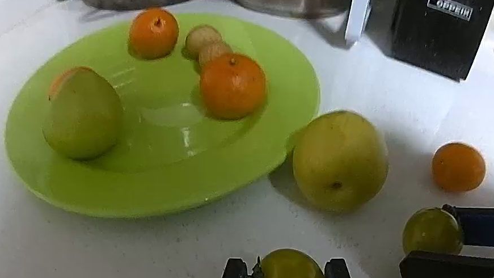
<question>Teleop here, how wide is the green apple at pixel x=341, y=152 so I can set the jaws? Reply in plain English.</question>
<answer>About 47 millimetres across.</answer>
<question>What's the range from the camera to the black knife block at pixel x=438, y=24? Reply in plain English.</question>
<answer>276 millimetres, roughly.</answer>
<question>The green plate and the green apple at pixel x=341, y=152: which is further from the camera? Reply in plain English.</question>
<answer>It would be the green plate.</answer>
